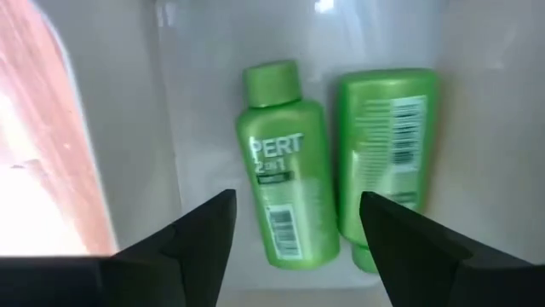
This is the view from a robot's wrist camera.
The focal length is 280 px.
- Is it point (198, 134) or point (345, 147) that's farther from the camera? Reply in plain English.
- As for point (198, 134) and point (345, 147), the farther away is point (198, 134).
- From the camera, how far is point (210, 252) (inches)? Round it. Reply in plain English.
- Relative to the camera, point (210, 252) sits at a depth of 3in.
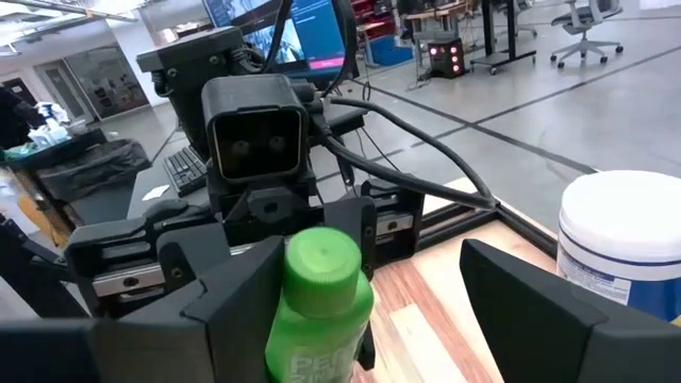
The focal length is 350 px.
- Is it point (470, 212) or point (46, 37) that's farther from the camera? Reply in plain English.
- As for point (470, 212) and point (46, 37), the farther away is point (46, 37).
- From the camera, how far is point (329, 54) (inches)? Round it. Reply in plain English.
- Relative to the camera, point (329, 54) sits at a depth of 34in.
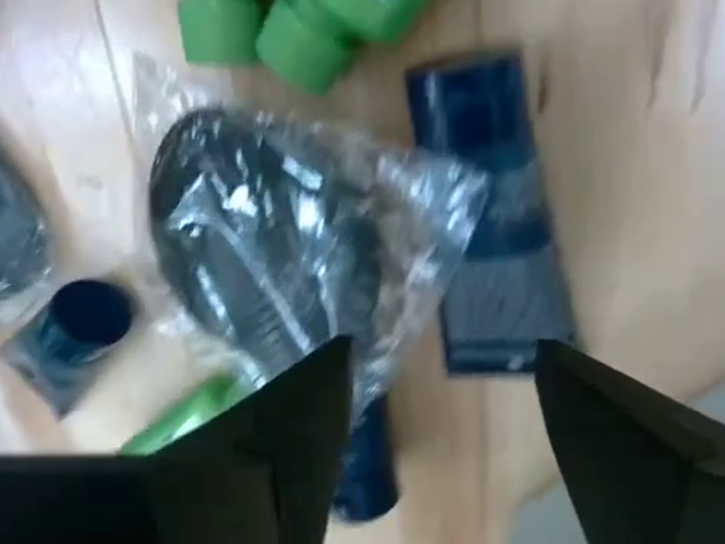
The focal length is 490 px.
- Is it point (630, 185) or point (30, 417) that's farther from the camera? Reply in plain English.
- As for point (630, 185) and point (30, 417), the farther away is point (30, 417).
- From the camera, how far is point (636, 215) (inches)? Round it. Reply in plain English.
- Relative to the camera, point (636, 215) sits at a depth of 5in.
